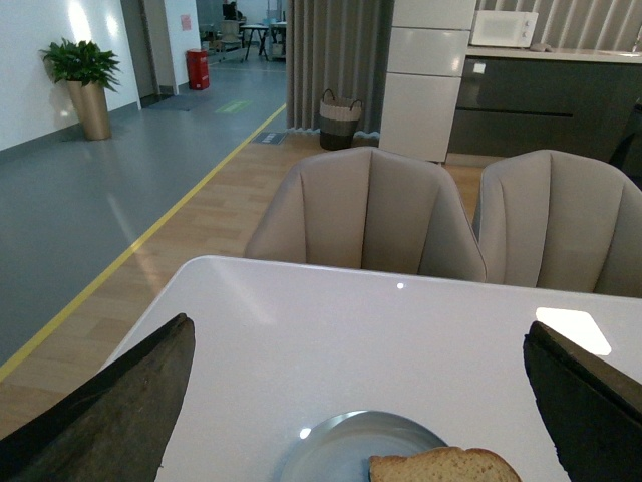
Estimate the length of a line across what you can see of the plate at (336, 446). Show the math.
True size ≈ 15.9 cm
Edge pixels: (294, 446), (443, 446)
Apparent size = 443 - 294 = 149 px
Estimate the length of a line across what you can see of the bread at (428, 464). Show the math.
True size ≈ 13.2 cm
Edge pixels: (369, 464), (509, 464)
Apparent size = 509 - 369 = 140 px
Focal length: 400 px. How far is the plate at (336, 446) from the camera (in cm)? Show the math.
Depth = focal length * true size / apparent size = 400 * 15.9 / 149 = 42.7 cm
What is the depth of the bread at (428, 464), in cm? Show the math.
Depth = focal length * true size / apparent size = 400 * 13.2 / 140 = 37.7 cm
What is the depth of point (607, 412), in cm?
7.3
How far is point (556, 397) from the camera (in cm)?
8.5
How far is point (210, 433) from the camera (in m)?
0.46
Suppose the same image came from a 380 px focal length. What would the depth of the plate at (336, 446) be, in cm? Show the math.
Depth = focal length * true size / apparent size = 380 * 15.9 / 149 = 40.6 cm
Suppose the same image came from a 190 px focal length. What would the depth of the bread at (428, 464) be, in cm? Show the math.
Depth = focal length * true size / apparent size = 190 * 13.2 / 140 = 17.9 cm
